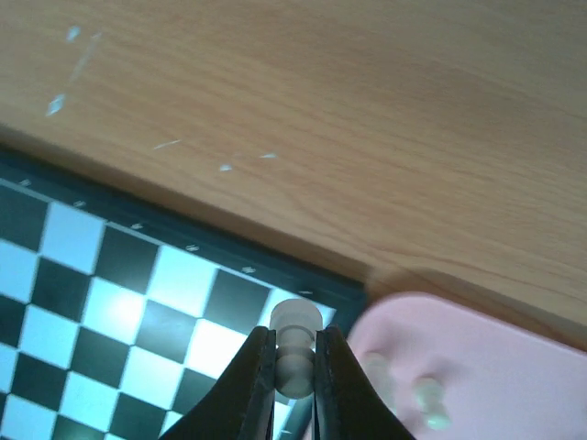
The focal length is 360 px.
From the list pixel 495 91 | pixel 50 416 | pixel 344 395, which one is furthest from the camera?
pixel 50 416

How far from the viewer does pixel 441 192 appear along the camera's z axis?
0.608 ft

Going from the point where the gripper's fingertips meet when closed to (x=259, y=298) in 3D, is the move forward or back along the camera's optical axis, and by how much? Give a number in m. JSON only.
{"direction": "forward", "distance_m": 0.094}

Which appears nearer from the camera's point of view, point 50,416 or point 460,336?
point 460,336

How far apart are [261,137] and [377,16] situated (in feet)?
0.266

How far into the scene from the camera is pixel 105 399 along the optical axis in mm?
211

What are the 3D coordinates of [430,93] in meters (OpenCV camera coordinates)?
(0.068, -0.062, 0.177)

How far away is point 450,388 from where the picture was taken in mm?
204

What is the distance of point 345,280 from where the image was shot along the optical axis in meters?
0.192

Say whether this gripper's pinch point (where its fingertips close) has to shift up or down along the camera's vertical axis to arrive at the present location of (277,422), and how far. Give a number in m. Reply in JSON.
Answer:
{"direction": "down", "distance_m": 0.081}

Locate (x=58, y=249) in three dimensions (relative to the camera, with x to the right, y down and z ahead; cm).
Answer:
(-13.0, 1.7, 19.6)

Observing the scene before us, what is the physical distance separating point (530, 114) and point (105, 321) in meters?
0.248

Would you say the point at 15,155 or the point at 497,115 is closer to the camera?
the point at 497,115

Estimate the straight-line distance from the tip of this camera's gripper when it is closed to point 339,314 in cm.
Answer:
9.6

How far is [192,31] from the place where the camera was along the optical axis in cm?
18.2

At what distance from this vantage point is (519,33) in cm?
16.8

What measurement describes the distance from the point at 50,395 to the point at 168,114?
182 millimetres

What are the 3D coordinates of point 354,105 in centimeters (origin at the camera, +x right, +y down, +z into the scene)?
(3.1, -5.7, 18.1)

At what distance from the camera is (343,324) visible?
0.615ft

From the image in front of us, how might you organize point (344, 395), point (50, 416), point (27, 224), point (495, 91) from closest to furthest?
point (344, 395) < point (495, 91) < point (27, 224) < point (50, 416)

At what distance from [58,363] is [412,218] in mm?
220

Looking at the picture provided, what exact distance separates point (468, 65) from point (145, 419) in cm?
26.2

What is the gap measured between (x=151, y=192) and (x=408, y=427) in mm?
203

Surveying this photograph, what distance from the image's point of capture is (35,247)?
197 mm

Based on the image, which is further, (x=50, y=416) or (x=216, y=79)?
(x=50, y=416)

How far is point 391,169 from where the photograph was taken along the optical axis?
0.186 metres

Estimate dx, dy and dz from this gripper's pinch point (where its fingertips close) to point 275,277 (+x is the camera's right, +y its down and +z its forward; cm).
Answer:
(-1.1, -0.4, 9.1)
